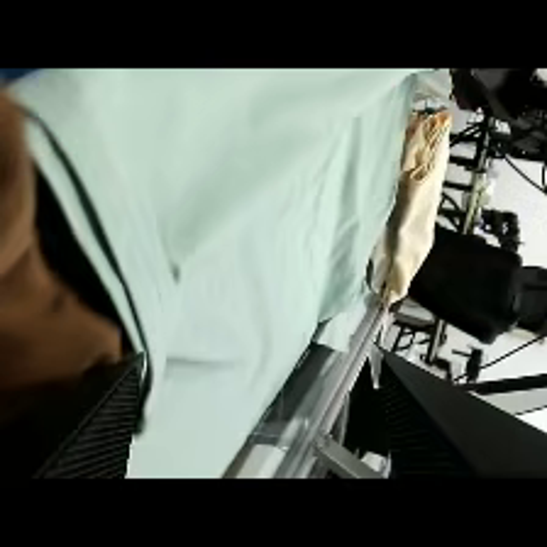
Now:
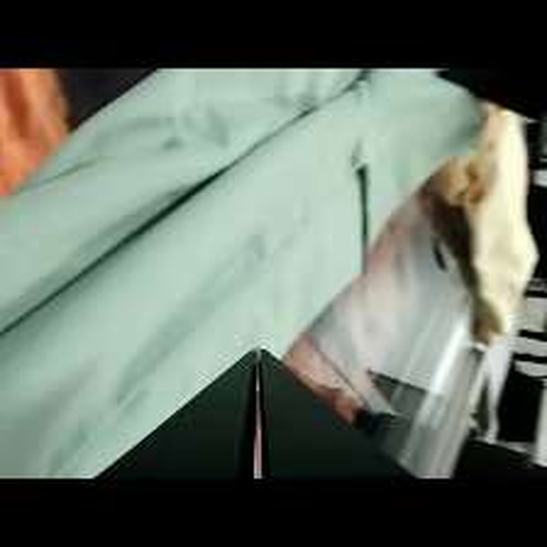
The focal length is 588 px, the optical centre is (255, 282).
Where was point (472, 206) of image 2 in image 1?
[415, 181]
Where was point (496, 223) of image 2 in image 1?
[422, 202]
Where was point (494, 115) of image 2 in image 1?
[438, 122]
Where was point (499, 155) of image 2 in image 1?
[436, 151]
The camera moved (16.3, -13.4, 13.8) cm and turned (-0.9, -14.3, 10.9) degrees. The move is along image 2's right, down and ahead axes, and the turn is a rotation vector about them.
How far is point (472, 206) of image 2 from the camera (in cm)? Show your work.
In image 1: (415, 181)
Lens distortion: small
Corrected for the turn = (415, 181) rotated by (0.9, 14.3, -10.9) degrees = (561, 114)
Disparity in y = 114 - 206 = -92 px
Pixels from centre = 114 - 282 = -168 px
Depth = (focal length * move down - pixels from centre * move ahead) / disparity = (588 * (-13.4) - (-168) * 13.8) / (-92) = (-7879.2 - (-2318.4)) / (-92) = -5560.8 / (-92) = 60.4 cm
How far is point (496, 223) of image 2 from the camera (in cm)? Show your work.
In image 1: (422, 202)
Lens distortion: small
Corrected for the turn = (422, 202) rotated by (0.9, 14.3, -10.9) degrees = (574, 135)
Disparity in y = 135 - 223 = -88 px
Pixels from centre = 135 - 282 = -147 px
Depth = (focal length * move down - pixels from centre * move ahead) / disparity = (588 * (-13.4) - (-147) * 13.8) / (-88) = (-7879.2 - (-2028.6)) / (-88) = -5850.6 / (-88) = 66.5 cm
